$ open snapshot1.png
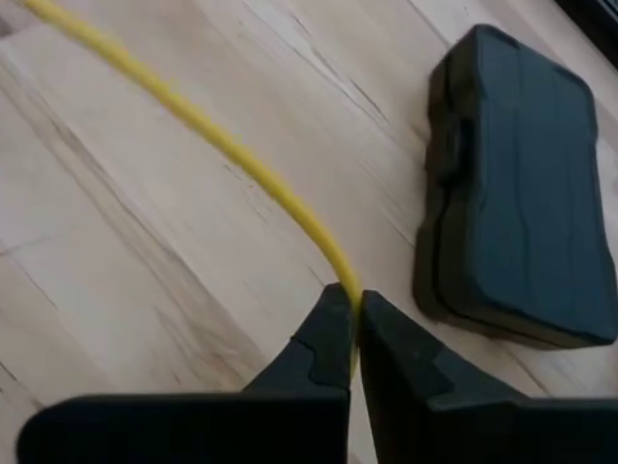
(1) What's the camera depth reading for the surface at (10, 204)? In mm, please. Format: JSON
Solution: {"value_mm": 153}
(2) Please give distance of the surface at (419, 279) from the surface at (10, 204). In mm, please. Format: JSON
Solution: {"value_mm": 167}
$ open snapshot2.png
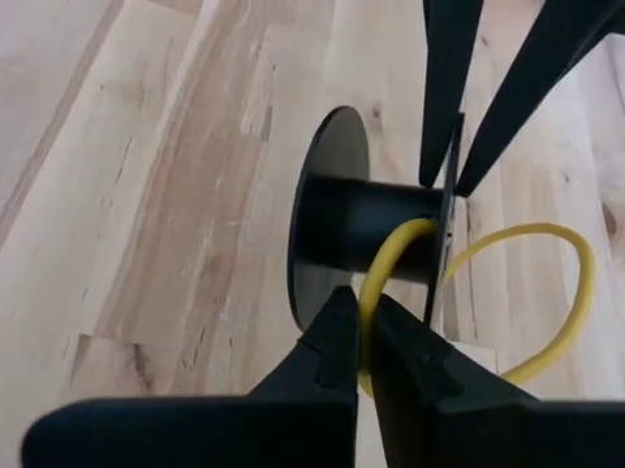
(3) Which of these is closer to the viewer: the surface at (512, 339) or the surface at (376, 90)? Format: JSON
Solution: {"value": "surface at (512, 339)"}
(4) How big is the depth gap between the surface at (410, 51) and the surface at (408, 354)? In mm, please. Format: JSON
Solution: {"value_mm": 245}
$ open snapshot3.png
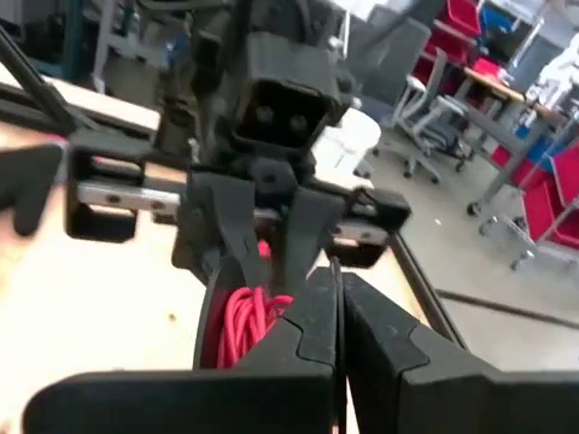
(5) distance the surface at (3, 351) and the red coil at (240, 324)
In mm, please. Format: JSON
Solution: {"value_mm": 258}
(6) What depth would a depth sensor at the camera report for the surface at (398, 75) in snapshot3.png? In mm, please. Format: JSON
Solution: {"value_mm": 2728}
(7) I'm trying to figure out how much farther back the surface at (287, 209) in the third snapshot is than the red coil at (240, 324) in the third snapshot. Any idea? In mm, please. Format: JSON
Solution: {"value_mm": 97}
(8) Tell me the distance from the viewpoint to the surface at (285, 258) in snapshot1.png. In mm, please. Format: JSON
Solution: {"value_mm": 180}
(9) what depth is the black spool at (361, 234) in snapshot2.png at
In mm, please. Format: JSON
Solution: {"value_mm": 113}
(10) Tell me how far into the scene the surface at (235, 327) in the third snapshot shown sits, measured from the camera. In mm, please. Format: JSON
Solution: {"value_mm": 114}
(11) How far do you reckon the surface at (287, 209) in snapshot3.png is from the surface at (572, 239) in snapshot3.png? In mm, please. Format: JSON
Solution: {"value_mm": 3115}
